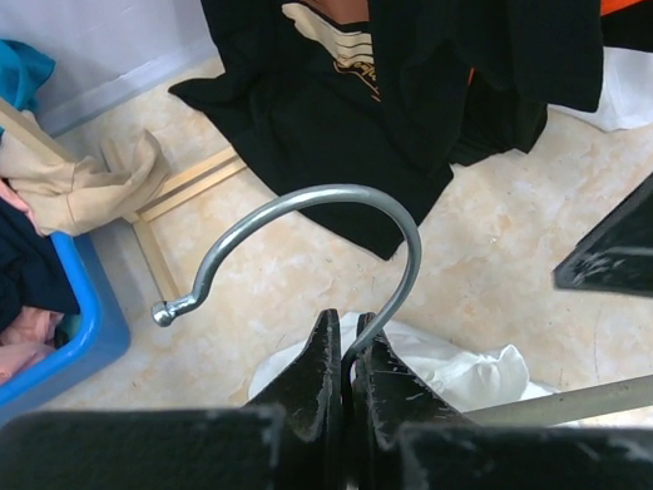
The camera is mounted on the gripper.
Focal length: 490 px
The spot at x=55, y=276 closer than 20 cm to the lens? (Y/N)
N.
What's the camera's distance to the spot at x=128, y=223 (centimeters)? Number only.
64.5
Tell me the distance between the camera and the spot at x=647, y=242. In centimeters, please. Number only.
23.8
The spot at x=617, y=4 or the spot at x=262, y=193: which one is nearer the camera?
spot at x=617, y=4
